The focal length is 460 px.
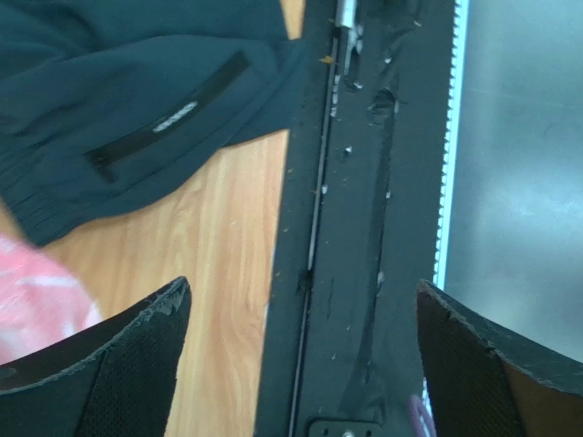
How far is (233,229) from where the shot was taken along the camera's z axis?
408 mm

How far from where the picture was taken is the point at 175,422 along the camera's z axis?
385 mm

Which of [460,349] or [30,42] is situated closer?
[460,349]

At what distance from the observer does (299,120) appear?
433mm

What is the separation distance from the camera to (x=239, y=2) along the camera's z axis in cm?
37.9

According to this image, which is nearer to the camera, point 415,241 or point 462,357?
point 462,357

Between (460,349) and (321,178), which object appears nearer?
(460,349)

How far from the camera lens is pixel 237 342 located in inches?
15.76

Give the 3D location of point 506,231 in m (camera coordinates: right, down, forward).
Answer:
(0.216, 0.013, 0.455)

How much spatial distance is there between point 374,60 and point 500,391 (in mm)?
409

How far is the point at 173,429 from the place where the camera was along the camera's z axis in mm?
384

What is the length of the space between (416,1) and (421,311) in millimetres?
408

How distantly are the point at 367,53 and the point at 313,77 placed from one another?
0.058m

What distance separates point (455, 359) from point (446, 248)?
1.156 feet

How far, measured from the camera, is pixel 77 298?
36.8 centimetres

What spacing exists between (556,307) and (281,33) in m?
0.382

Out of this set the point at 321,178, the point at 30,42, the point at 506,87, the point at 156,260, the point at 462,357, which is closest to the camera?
the point at 462,357

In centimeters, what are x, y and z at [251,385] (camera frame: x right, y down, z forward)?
(-3.5, 14.6, 39.9)

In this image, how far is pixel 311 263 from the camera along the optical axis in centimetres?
42.4

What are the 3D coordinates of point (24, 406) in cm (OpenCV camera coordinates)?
(-3.6, 2.5, 6.2)

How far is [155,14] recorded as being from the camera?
35.4 centimetres

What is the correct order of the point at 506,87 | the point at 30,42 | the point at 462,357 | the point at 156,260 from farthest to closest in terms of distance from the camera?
the point at 506,87
the point at 156,260
the point at 30,42
the point at 462,357

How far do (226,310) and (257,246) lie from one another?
0.203 ft
